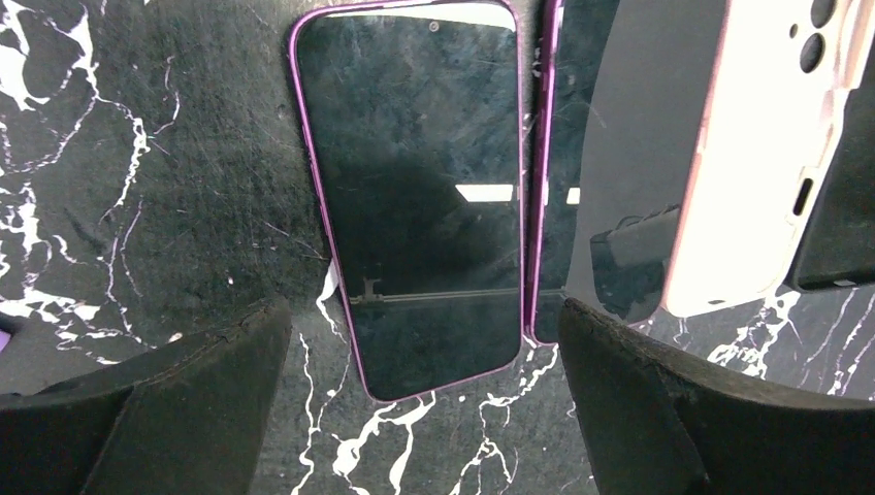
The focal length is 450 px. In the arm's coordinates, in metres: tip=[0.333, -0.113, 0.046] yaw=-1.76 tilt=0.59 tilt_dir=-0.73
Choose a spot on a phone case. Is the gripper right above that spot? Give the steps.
Phone case: pixel (317, 183)
Spot straight below the gripper: (406, 282)
Offset right in the picture ≈ -0.029 m
Offset up in the picture ≈ 0.039 m
Picture right, in the arm's axes = (cos(yaw), sin(yaw)) = (cos(-1.76), sin(-1.76)) = (-0.188, -0.982)
Picture up, in the arm's axes = (-sin(yaw), cos(yaw)) = (0.982, -0.188)
Move = offset right × picture right + offset up × picture up = -0.029 × (-0.188, -0.982) + 0.039 × (0.982, -0.188) = (0.044, 0.021) m
Target = tip + move = (0.333, -0.113) + (0.044, 0.021) = (0.377, -0.092) m
Length of the move = √(0.044² + 0.021²) = 0.049 m
Lined up (within 0.02 m)? 0.049 ≥ 0.02, so no
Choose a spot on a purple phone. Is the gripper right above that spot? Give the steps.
Purple phone: pixel (573, 46)
Spot straight below the gripper: (406, 282)
Offset right in the picture ≈ 0.062 m
Offset up in the picture ≈ 0.081 m
Picture right, in the arm's axes = (cos(yaw), sin(yaw)) = (cos(-1.76), sin(-1.76)) = (-0.188, -0.982)
Picture up, in the arm's axes = (-sin(yaw), cos(yaw)) = (0.982, -0.188)
Move = offset right × picture right + offset up × picture up = 0.062 × (-0.188, -0.982) + 0.081 × (0.982, -0.188) = (0.068, -0.076) m
Target = tip + move = (0.333, -0.113) + (0.068, -0.076) = (0.401, -0.189) m
Length of the move = √(0.068² + (-0.076)²) = 0.102 m
Lined up (within 0.02 m)? 0.102 ≥ 0.02, so no
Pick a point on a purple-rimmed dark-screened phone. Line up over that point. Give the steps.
Purple-rimmed dark-screened phone: pixel (406, 66)
Spot straight below the gripper: (406, 282)
Offset right in the picture ≈ 0.001 m
Offset up in the picture ≈ 0.075 m
Picture right, in the arm's axes = (cos(yaw), sin(yaw)) = (cos(-1.76), sin(-1.76)) = (-0.188, -0.982)
Picture up, in the arm's axes = (-sin(yaw), cos(yaw)) = (0.982, -0.188)
Move = offset right × picture right + offset up × picture up = 0.001 × (-0.188, -0.982) + 0.075 × (0.982, -0.188) = (0.073, -0.015) m
Target = tip + move = (0.333, -0.113) + (0.073, -0.015) = (0.406, -0.128) m
Length of the move = √(0.073² + (-0.015)²) = 0.075 m
Lined up already (within 0.02 m)? 0.075 ≥ 0.02, so no
